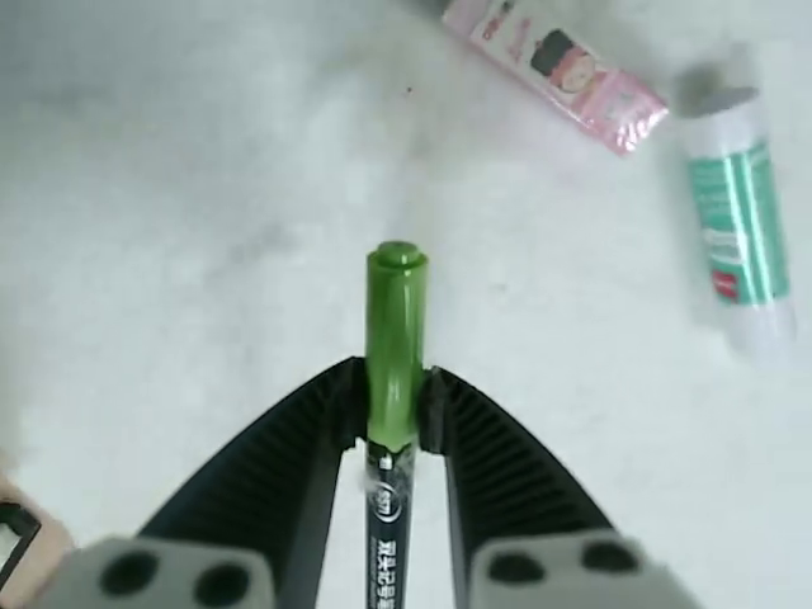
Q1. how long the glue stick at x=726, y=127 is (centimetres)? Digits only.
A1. 8.6

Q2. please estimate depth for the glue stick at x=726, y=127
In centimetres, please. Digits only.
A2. 15.7

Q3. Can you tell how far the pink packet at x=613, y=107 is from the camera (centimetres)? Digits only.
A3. 16.3

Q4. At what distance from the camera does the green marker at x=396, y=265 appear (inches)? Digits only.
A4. 4.7

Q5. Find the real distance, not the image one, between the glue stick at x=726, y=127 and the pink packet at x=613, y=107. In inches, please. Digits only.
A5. 1.2

